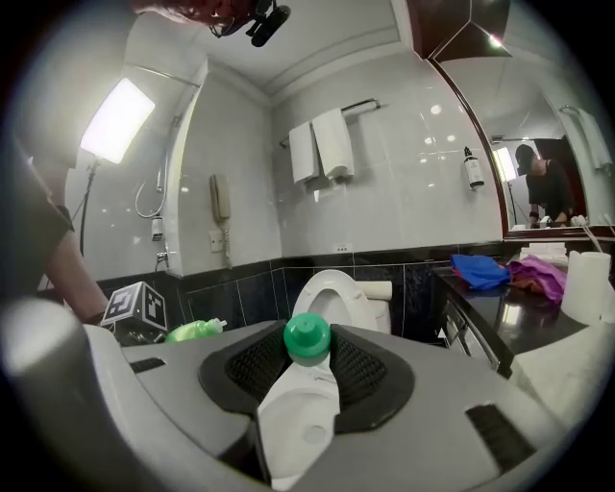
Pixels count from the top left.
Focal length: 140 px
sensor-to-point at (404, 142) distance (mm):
519
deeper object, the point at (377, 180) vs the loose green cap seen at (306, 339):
point at (377, 180)
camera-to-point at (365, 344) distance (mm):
66
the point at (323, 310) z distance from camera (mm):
547
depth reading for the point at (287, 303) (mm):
930
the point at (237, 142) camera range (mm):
684
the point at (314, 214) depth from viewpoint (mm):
788
